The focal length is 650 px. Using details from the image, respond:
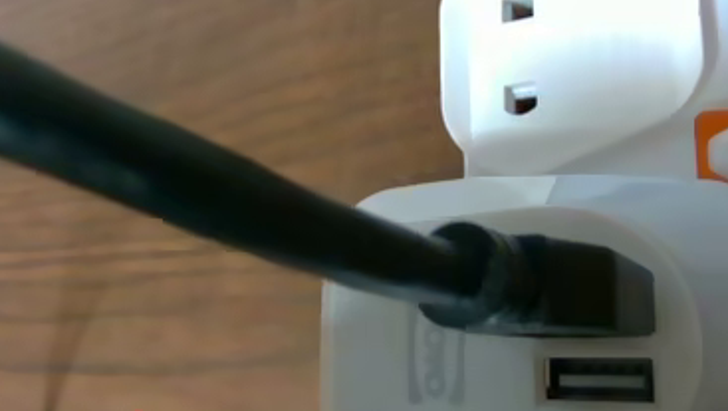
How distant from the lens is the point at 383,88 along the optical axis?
16.9 centimetres

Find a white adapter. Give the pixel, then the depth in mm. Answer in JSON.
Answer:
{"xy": [546, 358], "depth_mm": 83}

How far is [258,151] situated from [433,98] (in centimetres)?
5.4

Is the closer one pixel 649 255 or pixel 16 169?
pixel 649 255

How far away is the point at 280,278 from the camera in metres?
0.18

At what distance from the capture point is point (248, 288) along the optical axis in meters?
0.18

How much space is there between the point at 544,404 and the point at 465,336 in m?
0.01

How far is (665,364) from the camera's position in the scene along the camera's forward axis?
7.6cm

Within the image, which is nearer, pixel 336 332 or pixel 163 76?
pixel 336 332

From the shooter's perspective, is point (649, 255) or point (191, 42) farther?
point (191, 42)

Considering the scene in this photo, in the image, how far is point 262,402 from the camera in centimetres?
17.3

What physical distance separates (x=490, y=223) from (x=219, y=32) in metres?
0.14

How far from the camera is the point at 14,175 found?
23.8 centimetres

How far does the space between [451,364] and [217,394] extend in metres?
0.11

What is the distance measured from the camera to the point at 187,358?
0.19 metres

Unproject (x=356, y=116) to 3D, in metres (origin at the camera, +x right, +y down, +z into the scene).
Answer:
(-0.002, -0.023, 0.172)

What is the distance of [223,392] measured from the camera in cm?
18.0

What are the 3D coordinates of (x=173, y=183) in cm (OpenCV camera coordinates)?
(-1.0, -0.1, 3.4)
